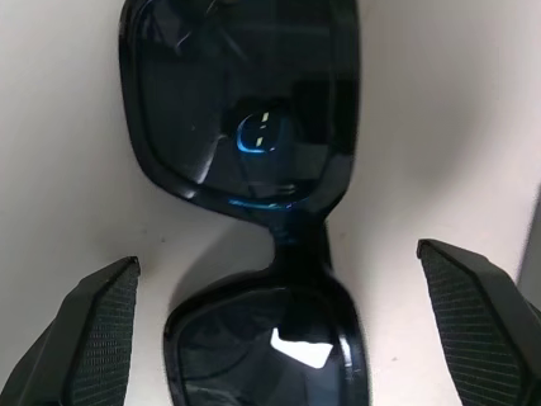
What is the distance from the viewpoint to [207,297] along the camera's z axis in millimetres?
133

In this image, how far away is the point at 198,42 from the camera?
11.7cm

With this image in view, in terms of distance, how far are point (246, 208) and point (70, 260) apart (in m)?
0.05

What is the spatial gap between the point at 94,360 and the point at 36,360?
0.034 feet

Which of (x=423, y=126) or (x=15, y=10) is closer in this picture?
(x=15, y=10)

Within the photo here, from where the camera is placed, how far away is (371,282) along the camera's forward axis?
15.0 cm

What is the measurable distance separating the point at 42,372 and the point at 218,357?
0.204ft

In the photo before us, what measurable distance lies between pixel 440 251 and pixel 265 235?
45mm

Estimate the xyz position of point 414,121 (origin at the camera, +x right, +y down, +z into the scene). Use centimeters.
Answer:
(4.0, -2.2, 14.2)

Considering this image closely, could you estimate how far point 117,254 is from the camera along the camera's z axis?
0.13 metres

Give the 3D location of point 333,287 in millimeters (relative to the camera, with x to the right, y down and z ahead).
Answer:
(17, 23, 136)

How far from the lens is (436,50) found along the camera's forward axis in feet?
0.46

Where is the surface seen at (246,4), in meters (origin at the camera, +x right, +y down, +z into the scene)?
(-0.006, -0.045, 0.116)

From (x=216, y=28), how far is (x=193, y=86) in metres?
0.01

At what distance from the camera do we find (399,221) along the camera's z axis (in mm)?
148

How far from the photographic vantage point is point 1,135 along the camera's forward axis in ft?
0.38

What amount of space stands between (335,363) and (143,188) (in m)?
0.07

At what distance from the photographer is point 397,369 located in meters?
0.16

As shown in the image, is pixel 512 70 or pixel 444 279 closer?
pixel 444 279

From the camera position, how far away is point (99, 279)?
0.352 feet
